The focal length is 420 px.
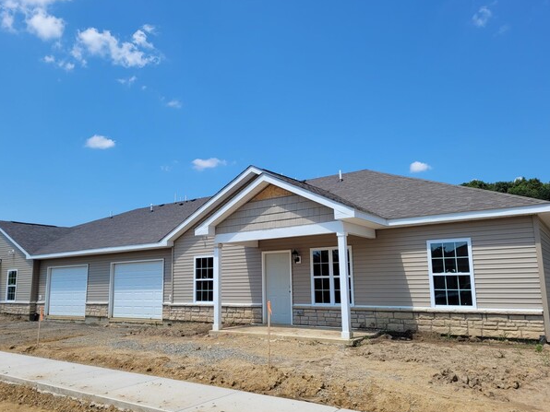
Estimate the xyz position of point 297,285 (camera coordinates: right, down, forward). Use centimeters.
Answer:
(68, 242, 1283)

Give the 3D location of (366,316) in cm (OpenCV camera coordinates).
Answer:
(249, 302, 1150)

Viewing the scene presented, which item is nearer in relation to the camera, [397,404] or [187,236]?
[397,404]

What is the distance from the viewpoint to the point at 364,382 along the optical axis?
20.8 ft

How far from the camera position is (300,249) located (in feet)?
42.2

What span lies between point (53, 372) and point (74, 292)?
1280 centimetres

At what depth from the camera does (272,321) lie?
13355mm

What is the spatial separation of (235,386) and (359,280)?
6216mm

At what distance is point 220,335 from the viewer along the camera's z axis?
38.9 ft

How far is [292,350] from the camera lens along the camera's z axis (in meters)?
9.32

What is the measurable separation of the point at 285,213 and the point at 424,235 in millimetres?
3642

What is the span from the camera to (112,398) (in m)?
5.54

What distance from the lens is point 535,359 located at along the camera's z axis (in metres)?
7.87

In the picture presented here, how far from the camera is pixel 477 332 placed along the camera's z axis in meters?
10.0

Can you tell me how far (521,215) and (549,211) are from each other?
53 centimetres

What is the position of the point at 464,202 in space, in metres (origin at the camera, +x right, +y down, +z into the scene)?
(4.78, -0.09, 10.72)

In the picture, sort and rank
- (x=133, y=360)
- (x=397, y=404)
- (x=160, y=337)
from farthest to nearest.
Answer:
(x=160, y=337) > (x=133, y=360) > (x=397, y=404)

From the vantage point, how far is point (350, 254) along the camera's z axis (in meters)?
11.9

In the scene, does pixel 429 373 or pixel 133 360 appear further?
pixel 133 360

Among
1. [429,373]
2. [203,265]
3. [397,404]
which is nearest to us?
[397,404]

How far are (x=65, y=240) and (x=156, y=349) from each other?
1405 centimetres

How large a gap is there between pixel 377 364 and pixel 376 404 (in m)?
2.51

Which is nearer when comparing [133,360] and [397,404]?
[397,404]
